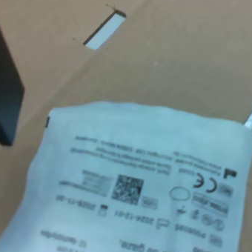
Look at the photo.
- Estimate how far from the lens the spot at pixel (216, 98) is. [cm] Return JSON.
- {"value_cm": 20}
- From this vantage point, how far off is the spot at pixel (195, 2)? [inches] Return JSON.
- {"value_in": 9}
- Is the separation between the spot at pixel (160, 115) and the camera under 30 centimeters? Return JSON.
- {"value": true}
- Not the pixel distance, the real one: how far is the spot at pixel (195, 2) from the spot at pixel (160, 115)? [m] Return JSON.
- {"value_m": 0.10}
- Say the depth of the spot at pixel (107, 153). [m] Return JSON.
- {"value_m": 0.15}
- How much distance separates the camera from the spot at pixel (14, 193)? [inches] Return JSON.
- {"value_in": 7}
